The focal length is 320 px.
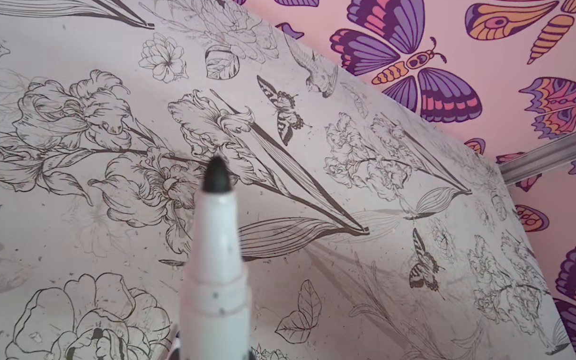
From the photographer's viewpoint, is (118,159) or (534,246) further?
(534,246)

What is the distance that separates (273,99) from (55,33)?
254mm

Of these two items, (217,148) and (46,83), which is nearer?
(46,83)

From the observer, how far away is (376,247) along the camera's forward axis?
1.397 ft

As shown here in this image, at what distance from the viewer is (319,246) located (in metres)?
0.36

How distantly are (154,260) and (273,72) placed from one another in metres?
0.30

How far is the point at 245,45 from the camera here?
1.417 ft

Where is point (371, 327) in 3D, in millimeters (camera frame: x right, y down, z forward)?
(82, 144, 361)

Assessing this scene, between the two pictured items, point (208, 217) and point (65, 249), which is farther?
point (65, 249)

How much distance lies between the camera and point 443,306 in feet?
1.51

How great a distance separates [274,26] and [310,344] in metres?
0.41

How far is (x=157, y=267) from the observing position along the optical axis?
0.23m

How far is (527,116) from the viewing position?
2.376ft

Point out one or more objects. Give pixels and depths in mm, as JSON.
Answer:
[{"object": "white pen", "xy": [215, 303], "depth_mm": 54}]

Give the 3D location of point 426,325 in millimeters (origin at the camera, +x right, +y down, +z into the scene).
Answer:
(155, 160, 422)

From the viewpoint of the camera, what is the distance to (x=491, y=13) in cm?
54.8

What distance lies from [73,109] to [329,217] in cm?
28.9

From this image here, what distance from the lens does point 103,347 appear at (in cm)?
18.8
